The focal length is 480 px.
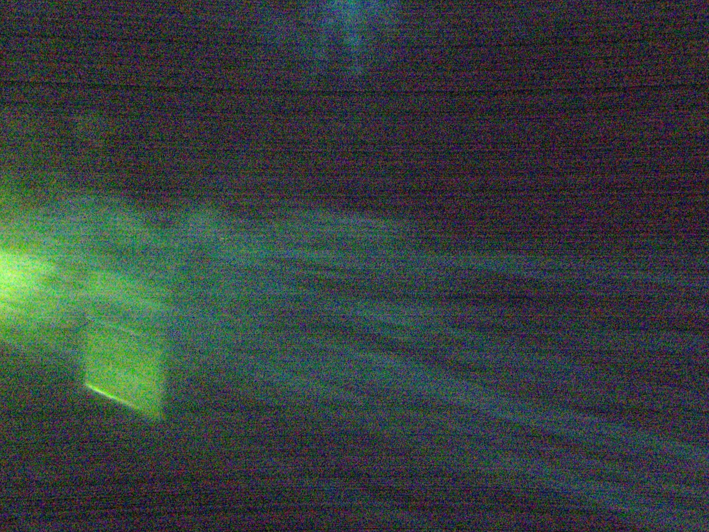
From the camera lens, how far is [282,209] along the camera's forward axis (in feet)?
25.2

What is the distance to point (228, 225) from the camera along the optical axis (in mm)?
7706

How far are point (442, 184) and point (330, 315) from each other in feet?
9.34

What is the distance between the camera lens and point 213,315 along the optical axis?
5.41m

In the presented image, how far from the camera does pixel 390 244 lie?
585 cm

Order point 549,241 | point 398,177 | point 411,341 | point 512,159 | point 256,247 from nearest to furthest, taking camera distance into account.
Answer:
point 411,341, point 549,241, point 512,159, point 256,247, point 398,177

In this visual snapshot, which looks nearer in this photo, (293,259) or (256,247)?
(293,259)

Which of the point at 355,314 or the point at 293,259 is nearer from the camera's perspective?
the point at 355,314

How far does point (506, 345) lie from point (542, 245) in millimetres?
1504

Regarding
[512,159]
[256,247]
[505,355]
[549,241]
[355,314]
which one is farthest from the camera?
[256,247]

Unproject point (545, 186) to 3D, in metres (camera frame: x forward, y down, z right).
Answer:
(6.13, -0.99, 2.49)

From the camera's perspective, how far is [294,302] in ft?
17.1

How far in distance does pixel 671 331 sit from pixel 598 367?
73cm

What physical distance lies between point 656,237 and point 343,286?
10.8 ft

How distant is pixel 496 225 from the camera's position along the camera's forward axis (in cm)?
570

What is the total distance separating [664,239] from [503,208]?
185 centimetres

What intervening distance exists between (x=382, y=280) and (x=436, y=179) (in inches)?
94.2

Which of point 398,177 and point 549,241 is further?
point 398,177

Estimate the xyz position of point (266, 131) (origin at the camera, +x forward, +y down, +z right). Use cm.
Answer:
(864, -226, -153)

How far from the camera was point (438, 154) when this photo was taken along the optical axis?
6389mm

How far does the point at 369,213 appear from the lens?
6.74 meters

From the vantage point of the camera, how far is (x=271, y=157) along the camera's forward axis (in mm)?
9236

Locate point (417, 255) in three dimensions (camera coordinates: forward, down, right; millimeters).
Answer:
(5542, -115, 728)
